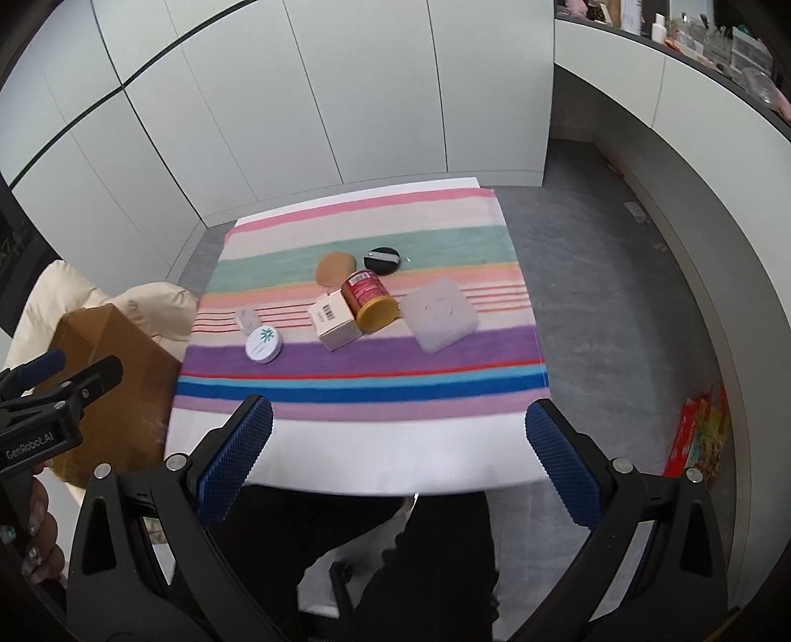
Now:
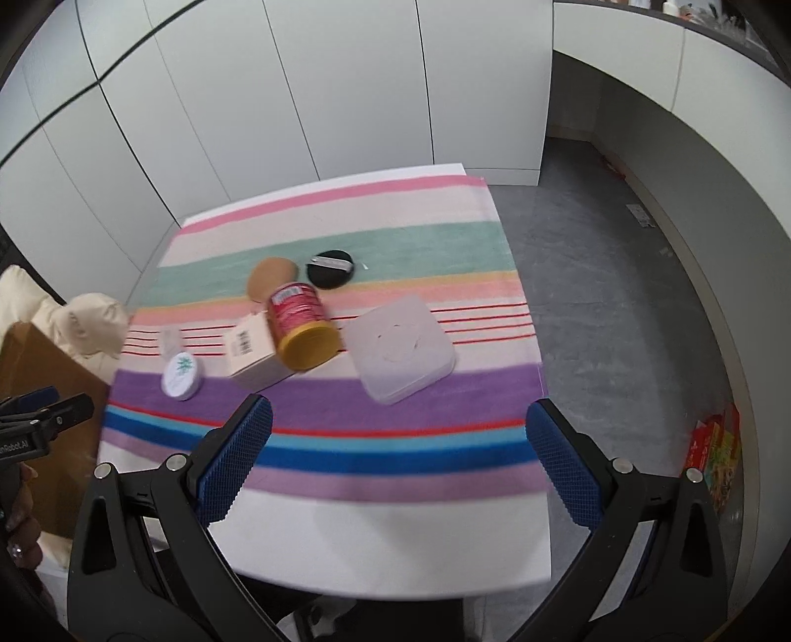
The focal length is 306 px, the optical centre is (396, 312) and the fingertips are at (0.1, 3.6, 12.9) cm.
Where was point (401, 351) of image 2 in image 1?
[441, 317]
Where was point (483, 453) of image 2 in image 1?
[498, 382]
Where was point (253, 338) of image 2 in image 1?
[335, 309]
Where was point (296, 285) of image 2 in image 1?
[365, 272]
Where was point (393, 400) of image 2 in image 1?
[436, 349]
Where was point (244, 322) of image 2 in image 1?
[323, 299]
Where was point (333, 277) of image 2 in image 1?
[386, 267]
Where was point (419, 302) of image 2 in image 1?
[451, 284]
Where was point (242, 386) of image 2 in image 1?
[324, 345]
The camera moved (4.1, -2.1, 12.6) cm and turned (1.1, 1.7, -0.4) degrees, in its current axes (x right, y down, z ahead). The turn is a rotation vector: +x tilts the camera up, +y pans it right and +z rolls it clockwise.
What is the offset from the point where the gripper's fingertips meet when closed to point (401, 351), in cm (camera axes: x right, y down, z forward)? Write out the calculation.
Same point in image 1: (441, 317)
Lens distortion: small
Corrected for the turn = (441, 317) rotated by (-1.1, -1.7, 0.4) degrees = (432, 323)
Parallax in x = 432 - 401 = 31 px
Pixels from centre = 432 - 396 = 36 px
Depth = (focal length * move right - pixels from centre * move ahead) / parallax = (306 * 4.1 - 36 * 12.6) / 31 = (1254.6 - 453.6) / 31 = 801 / 31 = 25.8 cm
Right of the camera = (x - centre x) * depth / focal length = (401 - 396) * 25.8 / 306 = 0.4 cm
Down from the camera = (y - centre y) * depth / focal length = (351 - 312) * 25.8 / 306 = 3.3 cm
From the fingertips = (right, down, depth) - fingertips = (0.4, 3.3, 25.8) - (0.1, 3.6, 12.9) = (0.3, -0.3, 12.9) cm
If I closed now, would that point be between the fingertips? no
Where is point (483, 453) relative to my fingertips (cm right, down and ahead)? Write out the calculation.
Same point in image 1: (498, 382)
Lens distortion: too large to triangulate
Depth ~ 21.8 cm
Right of the camera ~ 6.9 cm
Down from the camera ~ 11.2 cm
From the fingertips = (right, down, depth) - fingertips = (6.9, 11.2, 21.8) - (0.1, 3.6, 12.9) = (6.8, 7.6, 8.9) cm
If I closed now, would that point be between the fingertips? no
